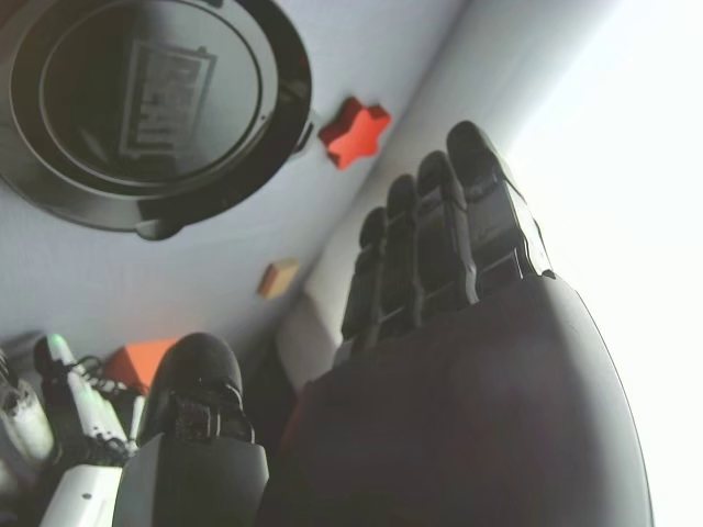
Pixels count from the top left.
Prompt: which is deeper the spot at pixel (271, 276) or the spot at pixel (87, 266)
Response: the spot at pixel (271, 276)

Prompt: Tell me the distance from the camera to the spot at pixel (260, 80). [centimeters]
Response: 19.7cm

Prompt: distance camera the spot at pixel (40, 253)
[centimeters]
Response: 20.1cm

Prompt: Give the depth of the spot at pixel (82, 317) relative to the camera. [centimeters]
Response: 26.7cm

